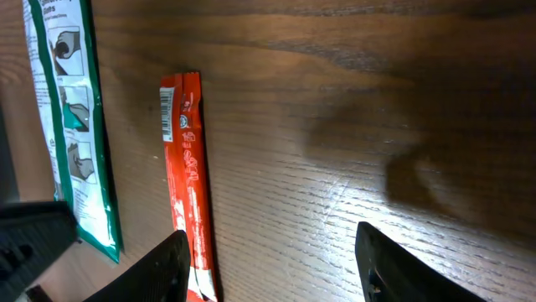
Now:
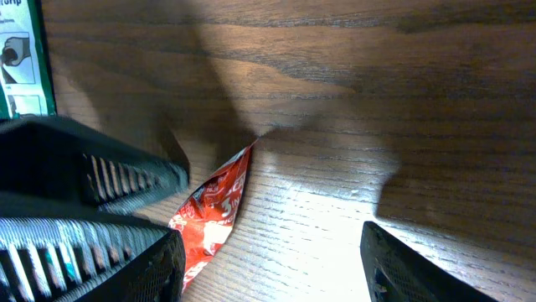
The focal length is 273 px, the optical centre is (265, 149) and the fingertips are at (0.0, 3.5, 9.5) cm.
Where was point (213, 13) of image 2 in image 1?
[262, 3]
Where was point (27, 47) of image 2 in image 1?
[77, 40]
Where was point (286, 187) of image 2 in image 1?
[333, 182]
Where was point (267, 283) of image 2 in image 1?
[307, 279]
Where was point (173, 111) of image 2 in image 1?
[216, 103]
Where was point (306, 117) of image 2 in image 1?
[359, 110]
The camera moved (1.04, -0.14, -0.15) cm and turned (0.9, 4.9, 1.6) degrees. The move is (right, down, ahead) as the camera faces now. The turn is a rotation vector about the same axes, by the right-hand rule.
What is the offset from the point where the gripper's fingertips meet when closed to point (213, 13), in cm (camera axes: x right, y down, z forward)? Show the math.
Same point in image 1: (262, 3)
Lens distortion: small
Without the rotation = (262, 3) rotated by (-0.9, -4.9, -1.6) degrees = (235, 8)
Shift in x = 235 - 213 = 22 px
Pixels from centre = 235 - 265 = -30 px
Depth = (focal length * move right - pixels from centre * move ahead) / shift = (273 * 1.04 - (-30) * (-0.15)) / 22 = (283.92 - 4.5) / 22 = 279.42 / 22 = 12.7 cm
Right of the camera = (x - centre x) * depth / focal length = (213 - 265) * 12.7 / 273 = -2.4 cm
Down from the camera = (y - centre y) * depth / focal length = (13 - 149) * 12.7 / 273 = -6.3 cm
Offset = (right, down, depth) - fingertips = (-2.4, -6.3, 12.7) - (0.0, 3.5, 9.5) = (-2.4, -9.8, 3.2) cm
Between the fingers? no
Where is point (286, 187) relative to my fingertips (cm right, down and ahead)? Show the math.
Same point in image 1: (333, 182)
Lens distortion: small
Without the rotation = (333, 182) rotated by (-0.9, -4.9, -1.6) degrees = (310, 184)
Shift in x = 310 - 286 = 24 px
Pixels from centre = 310 - 265 = 45 px
Depth = (focal length * move right - pixels from centre * move ahead) / shift = (273 * 1.04 - 45 * (-0.15)) / 24 = (283.92 - (-6.75)) / 24 = 290.67 / 24 = 12.1 cm
Right of the camera = (x - centre x) * depth / focal length = (286 - 265) * 12.1 / 273 = 0.9 cm
Down from the camera = (y - centre y) * depth / focal length = (187 - 149) * 12.1 / 273 = 1.7 cm
Offset = (right, down, depth) - fingertips = (0.9, 1.7, 12.1) - (0.0, 3.5, 9.5) = (0.9, -1.8, 2.6) cm
Between the fingers? no
